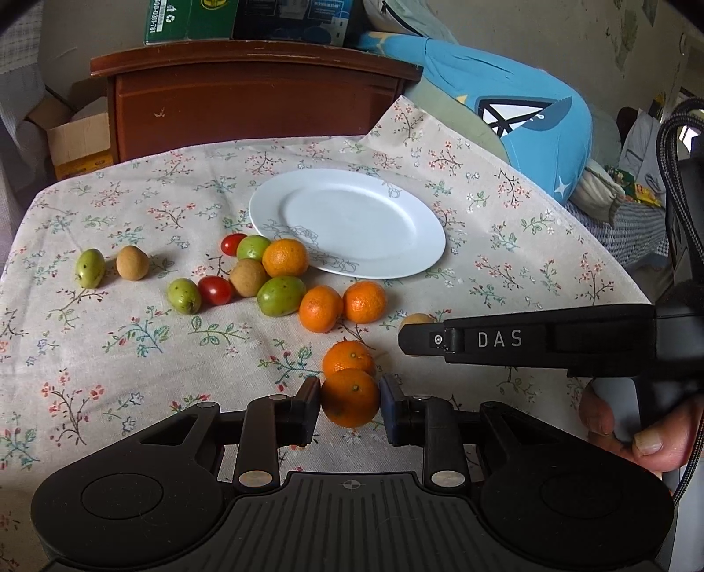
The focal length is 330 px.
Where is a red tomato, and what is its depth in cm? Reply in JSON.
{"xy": [216, 291], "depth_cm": 22.3}
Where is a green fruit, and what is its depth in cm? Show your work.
Pixel: (280, 296)
Edge pixels: (257, 302), (305, 290)
Apparent size = √((305 − 257)² + (302 − 290)²) = 49 px
Actual size ≈ 3.6 cm
Distance from the camera = focal length × actual size / apparent size = 330 × 3.6 / 49 = 24.2 cm
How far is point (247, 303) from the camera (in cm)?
23.8
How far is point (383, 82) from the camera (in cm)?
45.0
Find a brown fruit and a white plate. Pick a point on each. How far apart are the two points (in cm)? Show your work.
Brown fruit: pixel (247, 276), depth ≈ 23.0 cm
White plate: pixel (363, 227), depth ≈ 33.8 cm
Difference across the image ≈ 10.6 cm
Depth difference = 33.8 − 23.0 = 10.8 cm
Distance = √(difference across the image² + depth difference²) = √(10.6² + 10.8²) = 15.1 cm
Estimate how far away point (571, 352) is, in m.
0.09
